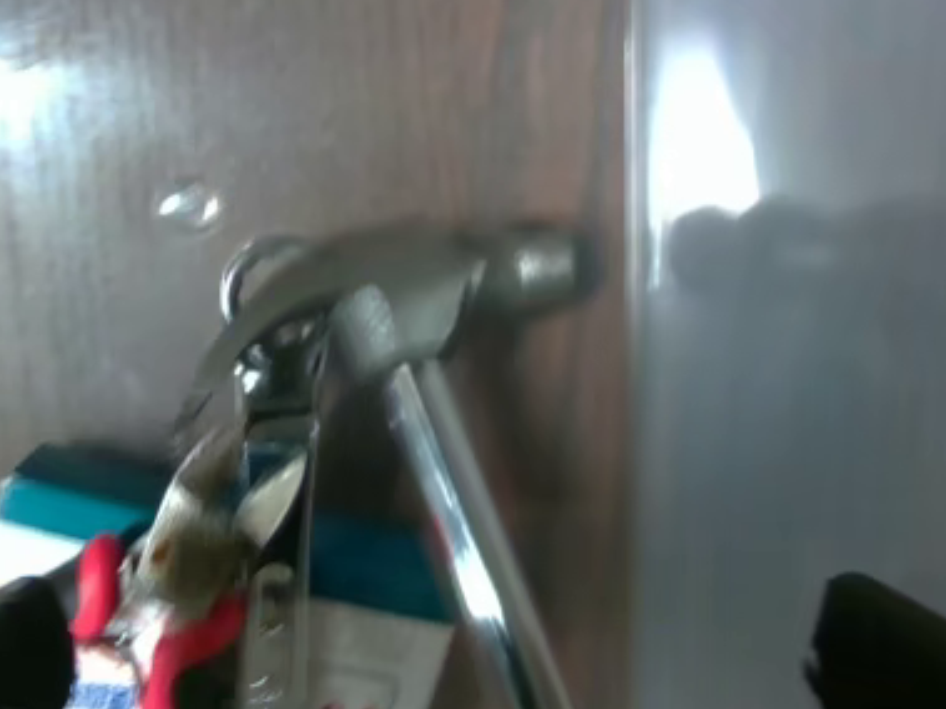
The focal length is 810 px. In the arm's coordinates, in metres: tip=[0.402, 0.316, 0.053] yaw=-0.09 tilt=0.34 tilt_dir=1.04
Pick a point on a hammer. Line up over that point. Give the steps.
Hammer: pixel (398, 283)
Spot straight below the gripper: (381, 494)
Offset right in the image ≈ 0.002 m
Offset up in the image ≈ 0.040 m
Image right, in the arm's axes = (cos(yaw), sin(yaw)) = (cos(-0.09), sin(-0.09)) = (0.996, -0.090)
Image up, in the arm's axes = (-sin(yaw), cos(yaw)) = (0.090, 0.996)
Move = offset right × image right + offset up × image up = 0.002 × (0.996, -0.090) + 0.040 × (0.090, 0.996) = (0.006, 0.040) m
Goal = tip + move = (0.402, 0.316) + (0.006, 0.040) = (0.408, 0.356) m
Length of the move = √(0.006² + 0.040²) = 0.040 m
Already lined up (within 0.02 m)? 0.040 ≥ 0.02, so no
